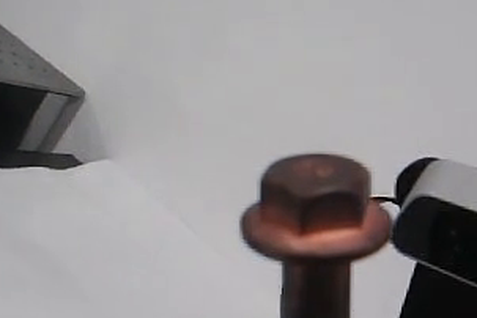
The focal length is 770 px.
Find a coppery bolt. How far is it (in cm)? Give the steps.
Pixel: (312, 192)
Edges: (260, 194), (369, 194)
Apparent size = 369 − 260 = 109 px
Real size ≈ 1.4 cm
Depth = focal length × real size / apparent size = 770 × 1.4 / 109 = 9.9 cm
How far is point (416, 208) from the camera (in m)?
0.206
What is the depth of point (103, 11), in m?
0.830
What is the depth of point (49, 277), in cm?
57.3
